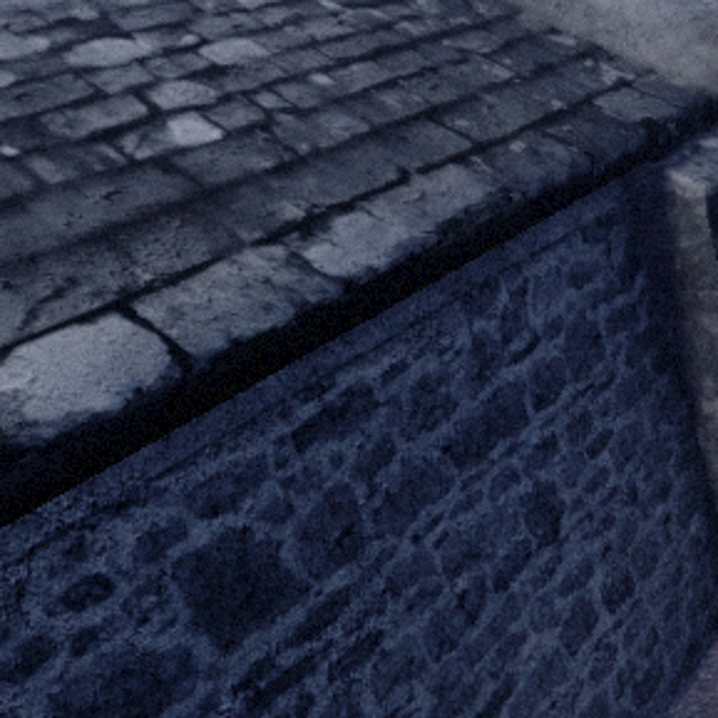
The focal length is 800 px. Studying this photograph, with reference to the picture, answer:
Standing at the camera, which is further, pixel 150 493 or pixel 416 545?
pixel 416 545

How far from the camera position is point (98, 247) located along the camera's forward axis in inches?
106

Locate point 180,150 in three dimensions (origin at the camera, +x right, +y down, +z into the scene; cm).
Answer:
(-71, -79, 326)

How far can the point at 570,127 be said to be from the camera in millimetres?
4079

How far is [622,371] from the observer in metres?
4.22

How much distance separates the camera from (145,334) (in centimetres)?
238

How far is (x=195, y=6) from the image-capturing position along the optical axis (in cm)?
436

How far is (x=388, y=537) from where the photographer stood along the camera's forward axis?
2998mm

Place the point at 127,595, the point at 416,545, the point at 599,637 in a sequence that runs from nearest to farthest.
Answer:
1. the point at 127,595
2. the point at 416,545
3. the point at 599,637

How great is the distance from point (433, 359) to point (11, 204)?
1660mm

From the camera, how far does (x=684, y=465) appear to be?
4.57m

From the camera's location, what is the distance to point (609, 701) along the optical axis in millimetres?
3854

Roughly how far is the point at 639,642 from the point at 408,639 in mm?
1732

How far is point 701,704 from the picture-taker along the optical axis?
13.6 feet

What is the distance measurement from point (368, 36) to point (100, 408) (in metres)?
3.09

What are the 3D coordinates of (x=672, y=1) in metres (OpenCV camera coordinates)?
(1.78, -1.99, 4.97)

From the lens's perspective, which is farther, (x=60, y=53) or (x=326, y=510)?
(x=60, y=53)

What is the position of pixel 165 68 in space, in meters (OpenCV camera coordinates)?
(-0.88, -1.27, 3.77)

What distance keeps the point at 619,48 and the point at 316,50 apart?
6.11 feet

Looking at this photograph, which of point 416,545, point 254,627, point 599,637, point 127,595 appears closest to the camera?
point 127,595

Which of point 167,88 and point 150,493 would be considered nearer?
point 150,493

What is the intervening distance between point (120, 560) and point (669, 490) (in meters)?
3.26

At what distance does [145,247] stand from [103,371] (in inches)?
25.7
